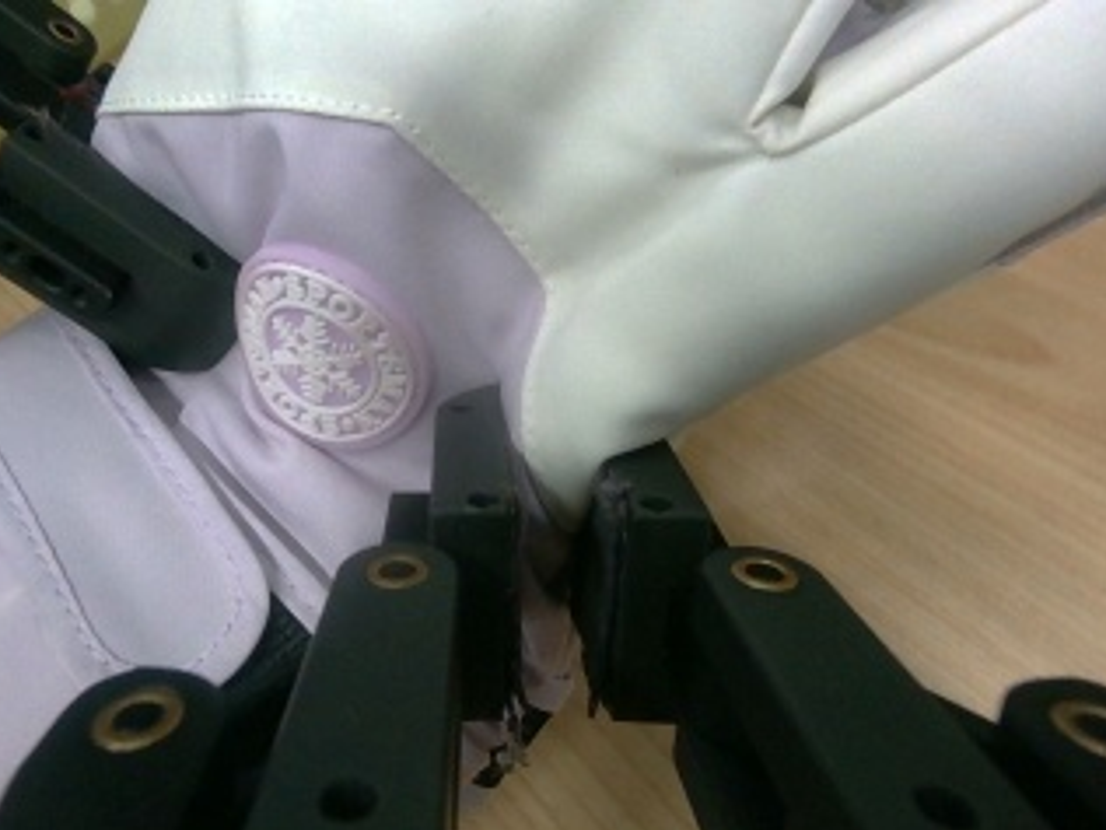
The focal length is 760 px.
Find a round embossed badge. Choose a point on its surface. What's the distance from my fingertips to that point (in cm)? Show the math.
Where the fingertips would meet: pixel (521, 464), depth ≈ 11.2 cm
Round embossed badge: pixel (334, 365), depth ≈ 9.5 cm
Forward = object depth − fingertip depth = 9.5 − 11.2 = -1.7 cm
Right of the fingertips ≈ -2.5 cm
Down from the fingertips ≈ -1.3 cm
Total distance = √(forward² + right² + down²) = √((-1.7)² + (-2.5)² + (-1.3)²) = 3.3 cm
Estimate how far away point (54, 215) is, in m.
0.108
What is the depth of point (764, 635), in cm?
6.2
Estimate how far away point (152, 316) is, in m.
0.100
